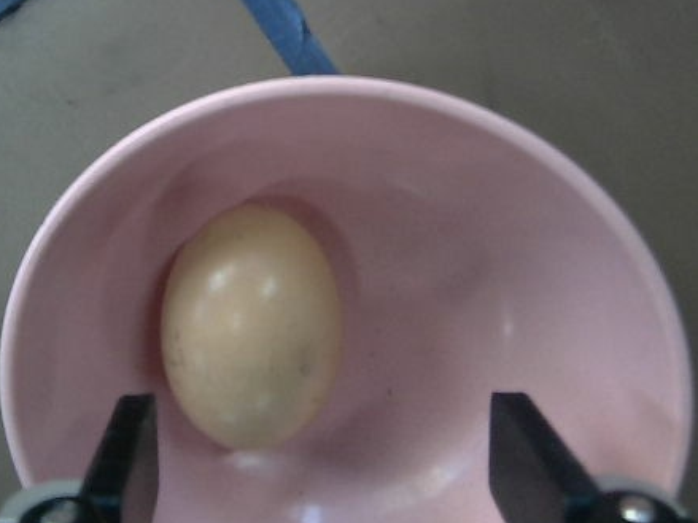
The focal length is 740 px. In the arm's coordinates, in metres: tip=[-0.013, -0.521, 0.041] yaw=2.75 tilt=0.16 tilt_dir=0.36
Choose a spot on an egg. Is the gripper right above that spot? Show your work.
Egg: at (250, 318)
Going straight down, the gripper lands at: (321, 405)
Gap right in the picture ≈ -0.016 m
Gap up in the picture ≈ 0.021 m
Picture right, in the arm's axes = (cos(yaw), sin(yaw)) = (cos(2.75), sin(2.75)) = (-0.924, 0.382)
Picture up, in the arm's axes = (-sin(yaw), cos(yaw)) = (-0.382, -0.924)
Move = gap right × picture right + gap up × picture up = -0.016 × (-0.924, 0.382) + 0.021 × (-0.382, -0.924) = (0.007, -0.026) m
New position = tip + move = (-0.013, -0.521) + (0.007, -0.026) = (-0.006, -0.547) m
Length of the move = √(0.007² + (-0.026)²) = 0.027 m
Lined up (within 0.02 m)? 0.027 ≥ 0.02, so no
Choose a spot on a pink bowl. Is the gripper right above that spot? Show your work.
Pink bowl: at (493, 272)
Going straight down, the gripper lands at: (321, 405)
Gap right in the picture ≈ 0.039 m
Gap up in the picture ≈ 0.028 m
Picture right, in the arm's axes = (cos(yaw), sin(yaw)) = (cos(2.75), sin(2.75)) = (-0.924, 0.382)
Picture up, in the arm's axes = (-sin(yaw), cos(yaw)) = (-0.382, -0.924)
Move = gap right × picture right + gap up × picture up = 0.039 × (-0.924, 0.382) + 0.028 × (-0.382, -0.924) = (-0.047, -0.011) m
New position = tip + move = (-0.013, -0.521) + (-0.047, -0.011) = (-0.060, -0.532) m
Length of the move = √((-0.047)² + (-0.011)²) = 0.048 m
Lined up (within 0.02 m)? 0.048 ≥ 0.02, so no
